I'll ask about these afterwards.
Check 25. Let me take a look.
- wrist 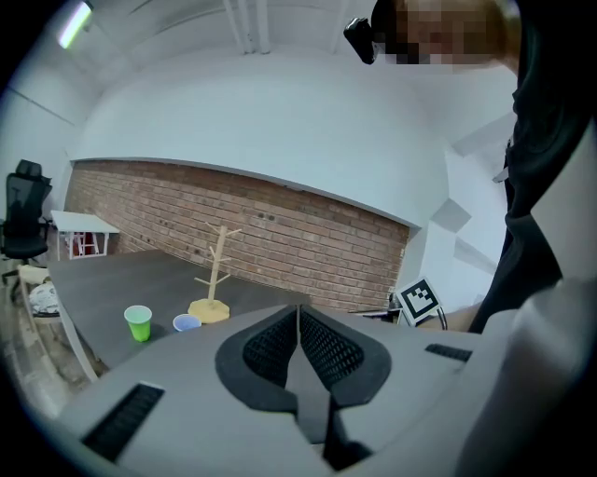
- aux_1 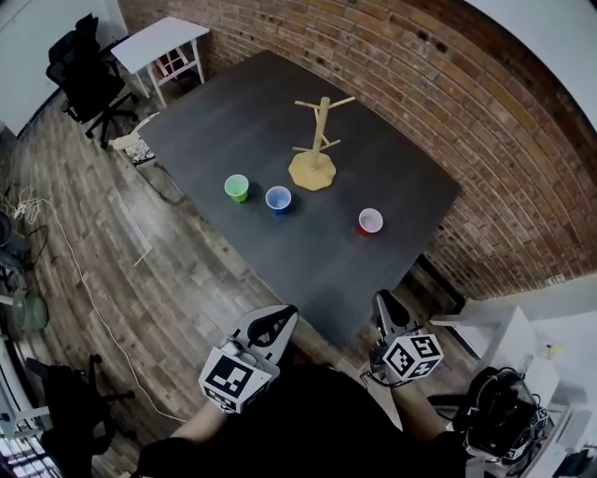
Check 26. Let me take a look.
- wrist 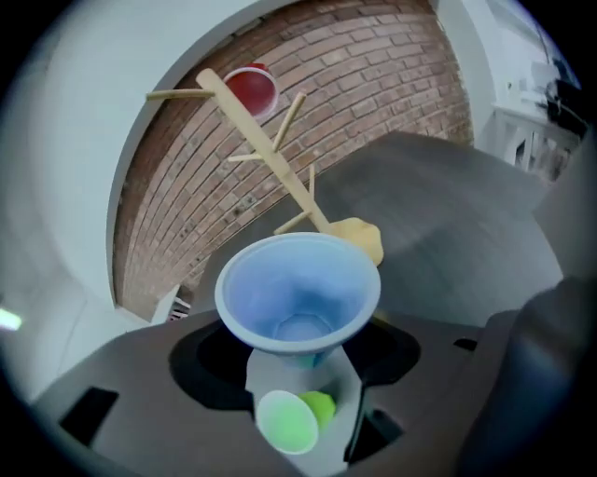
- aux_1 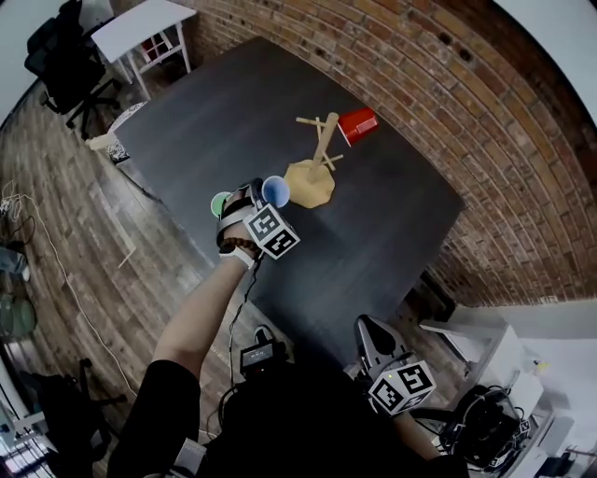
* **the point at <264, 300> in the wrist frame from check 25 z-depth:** 70 centimeters
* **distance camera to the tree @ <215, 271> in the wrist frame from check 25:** 46 centimeters
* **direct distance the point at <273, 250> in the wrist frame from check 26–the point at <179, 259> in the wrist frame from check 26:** 117 centimeters
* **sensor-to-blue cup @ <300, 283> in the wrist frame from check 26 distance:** 9 centimeters
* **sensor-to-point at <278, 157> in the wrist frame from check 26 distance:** 15 centimeters
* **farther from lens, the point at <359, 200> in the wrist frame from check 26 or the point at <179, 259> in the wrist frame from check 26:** the point at <179, 259> in the wrist frame from check 26
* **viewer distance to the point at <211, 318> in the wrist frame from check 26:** 6 centimeters
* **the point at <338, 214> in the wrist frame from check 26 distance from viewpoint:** 35 centimeters
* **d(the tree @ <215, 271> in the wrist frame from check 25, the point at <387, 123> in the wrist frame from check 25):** 148 centimeters
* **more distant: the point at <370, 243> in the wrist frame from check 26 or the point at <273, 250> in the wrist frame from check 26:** the point at <370, 243> in the wrist frame from check 26
